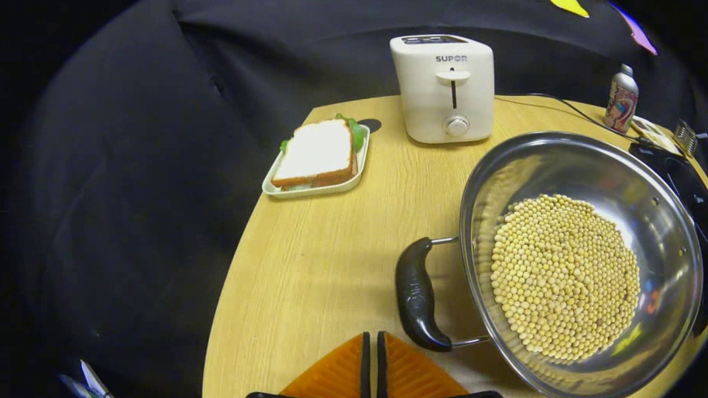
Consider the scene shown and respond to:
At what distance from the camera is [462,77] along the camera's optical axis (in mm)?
234

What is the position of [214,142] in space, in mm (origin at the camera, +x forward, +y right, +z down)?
(531, -342, -167)

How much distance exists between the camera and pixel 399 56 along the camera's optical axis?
0.248 meters

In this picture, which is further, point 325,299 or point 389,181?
point 389,181

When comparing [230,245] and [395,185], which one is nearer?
[395,185]

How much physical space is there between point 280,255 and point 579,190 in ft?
1.173

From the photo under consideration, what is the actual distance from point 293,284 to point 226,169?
46.4 centimetres

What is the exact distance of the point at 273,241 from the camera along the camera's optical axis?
0.280 meters

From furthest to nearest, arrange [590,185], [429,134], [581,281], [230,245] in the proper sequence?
[230,245], [429,134], [590,185], [581,281]

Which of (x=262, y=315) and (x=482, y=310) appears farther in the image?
(x=262, y=315)

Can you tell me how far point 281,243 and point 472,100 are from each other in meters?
0.304

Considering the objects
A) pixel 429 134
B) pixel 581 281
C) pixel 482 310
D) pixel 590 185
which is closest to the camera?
pixel 482 310

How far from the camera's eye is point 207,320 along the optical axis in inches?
20.00

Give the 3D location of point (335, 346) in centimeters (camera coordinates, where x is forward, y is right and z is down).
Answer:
(17.0, -1.9, 13.6)

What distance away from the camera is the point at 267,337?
190 millimetres

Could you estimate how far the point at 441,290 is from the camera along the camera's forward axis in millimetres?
189

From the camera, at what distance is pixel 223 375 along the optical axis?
16.2cm

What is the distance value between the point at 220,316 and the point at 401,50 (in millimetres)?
401

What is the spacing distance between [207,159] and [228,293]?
0.421 m

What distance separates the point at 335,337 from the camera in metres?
0.176

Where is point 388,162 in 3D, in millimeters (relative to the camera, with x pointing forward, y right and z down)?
(332, 46, -57)

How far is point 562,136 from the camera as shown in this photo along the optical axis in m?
0.186

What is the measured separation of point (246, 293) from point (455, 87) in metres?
0.354
